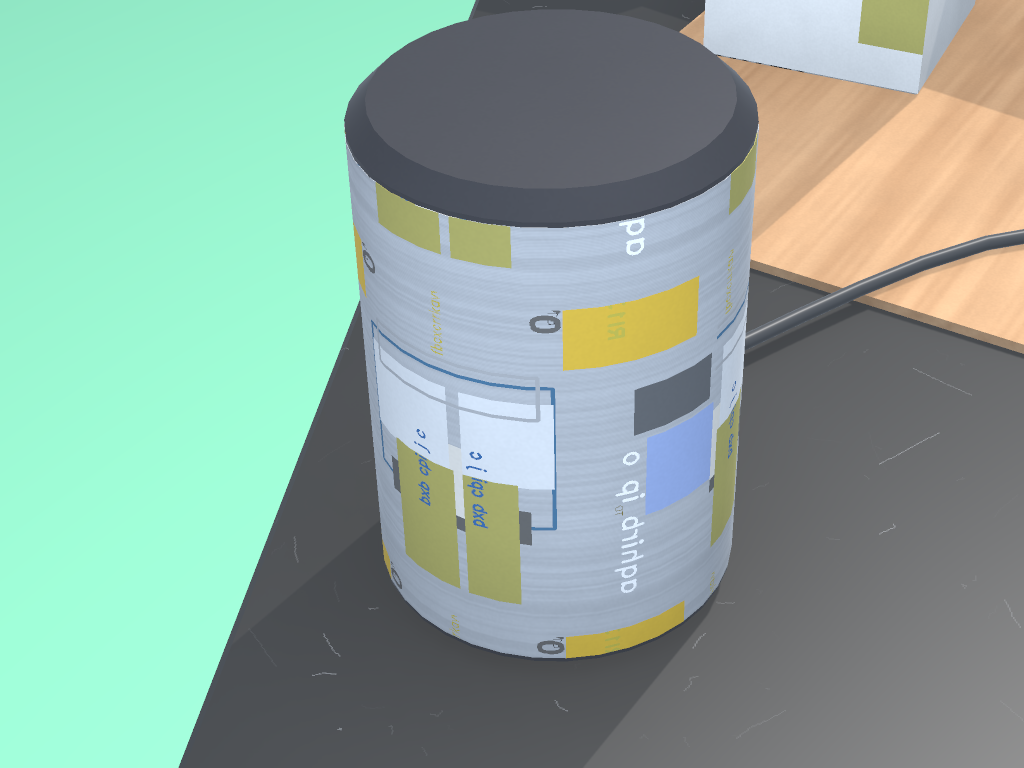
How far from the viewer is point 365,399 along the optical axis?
1.424 feet

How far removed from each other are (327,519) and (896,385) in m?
0.14

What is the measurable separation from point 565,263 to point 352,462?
0.420ft

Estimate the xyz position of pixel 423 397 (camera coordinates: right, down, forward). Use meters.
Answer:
(-0.016, 0.002, 0.330)

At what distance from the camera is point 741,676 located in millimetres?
360

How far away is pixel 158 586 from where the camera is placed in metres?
1.25

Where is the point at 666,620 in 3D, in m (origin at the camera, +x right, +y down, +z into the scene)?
(0.031, 0.047, 0.361)

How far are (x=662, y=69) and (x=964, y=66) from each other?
25.2cm

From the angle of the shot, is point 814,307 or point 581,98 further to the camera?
point 814,307

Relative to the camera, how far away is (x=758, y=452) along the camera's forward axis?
0.41m

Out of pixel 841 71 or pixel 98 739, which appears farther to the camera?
pixel 98 739

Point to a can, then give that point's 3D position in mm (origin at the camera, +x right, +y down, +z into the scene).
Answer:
[554,324], at (7, -10, 309)

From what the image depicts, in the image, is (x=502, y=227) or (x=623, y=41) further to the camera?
(x=623, y=41)

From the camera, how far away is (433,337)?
31.9cm

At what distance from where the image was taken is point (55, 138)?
1.75 meters

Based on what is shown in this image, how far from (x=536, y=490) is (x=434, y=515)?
2.5cm

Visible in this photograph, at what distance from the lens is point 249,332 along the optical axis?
1.49 metres

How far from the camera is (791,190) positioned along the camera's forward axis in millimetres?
499
